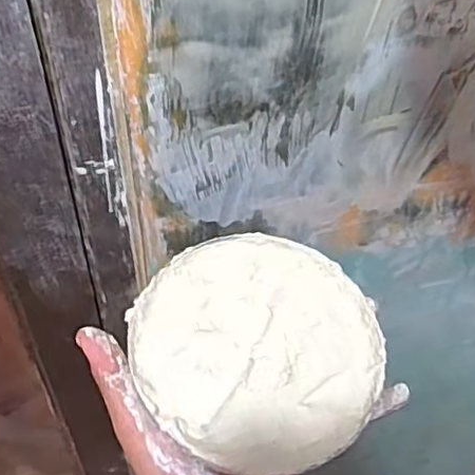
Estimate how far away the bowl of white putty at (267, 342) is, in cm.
39.2
